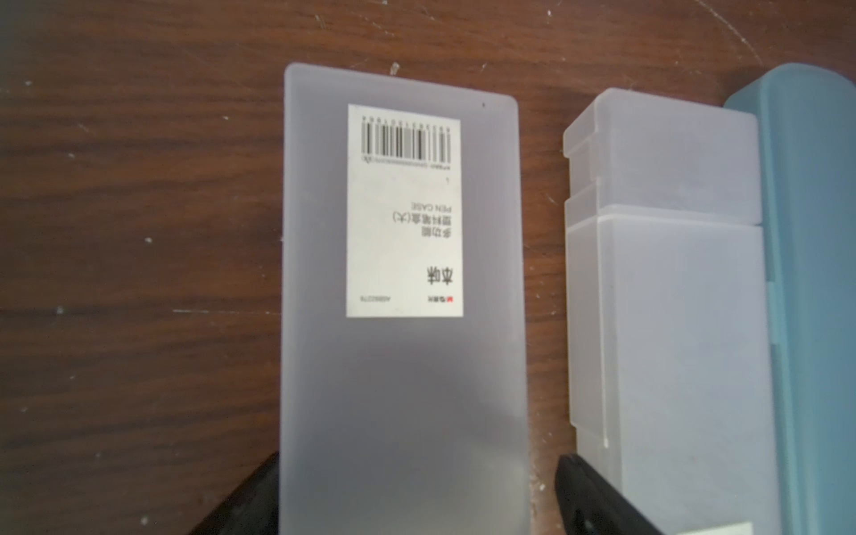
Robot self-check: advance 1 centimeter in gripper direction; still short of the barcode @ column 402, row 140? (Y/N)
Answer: Y
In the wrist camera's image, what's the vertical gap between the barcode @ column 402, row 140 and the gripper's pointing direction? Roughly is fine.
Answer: Up 8 centimeters
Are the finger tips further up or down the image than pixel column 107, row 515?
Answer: Up
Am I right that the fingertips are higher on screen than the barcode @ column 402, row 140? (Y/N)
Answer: N
